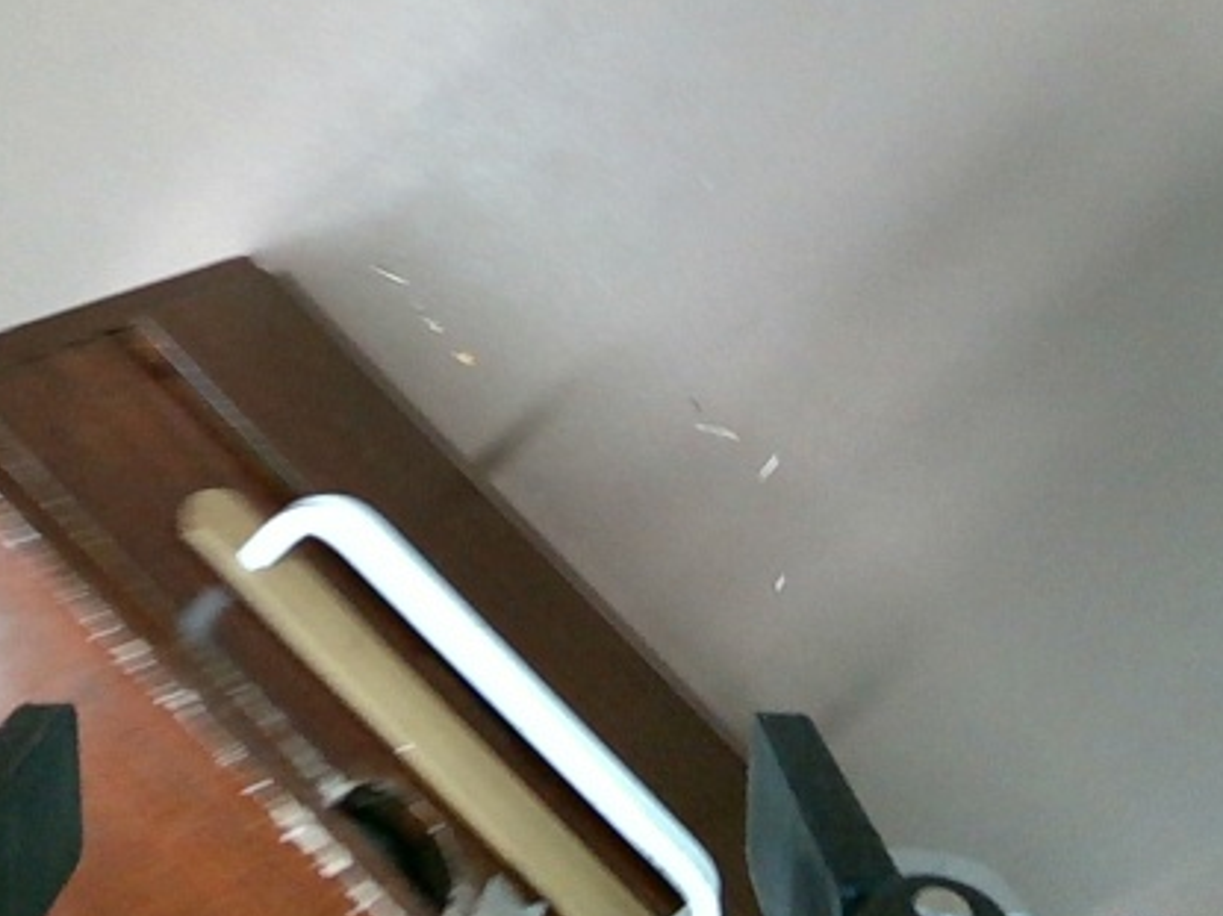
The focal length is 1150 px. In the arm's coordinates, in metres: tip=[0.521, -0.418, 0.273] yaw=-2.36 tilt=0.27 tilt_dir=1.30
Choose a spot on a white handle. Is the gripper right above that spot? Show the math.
White handle: pixel (340, 522)
Spot straight below the gripper: (637, 308)
Gap right in the picture ≈ -0.061 m
Gap up in the picture ≈ -0.026 m
Picture right, in the arm's axes = (cos(yaw), sin(yaw)) = (cos(-2.36), sin(-2.36)) = (-0.710, -0.704)
Picture up, in the arm's axes = (-sin(yaw), cos(yaw)) = (0.704, -0.710)
Move = gap right × picture right + gap up × picture up = -0.061 × (-0.710, -0.704) + (-0.026) × (0.704, -0.710) = (0.025, 0.061) m
New position = tip + move = (0.521, -0.418) + (0.025, 0.061) = (0.546, -0.357) m
Length of the move = √(0.025² + 0.061²) = 0.066 m
Lined up (within 0.02 m)? 0.066 ≥ 0.02, so no
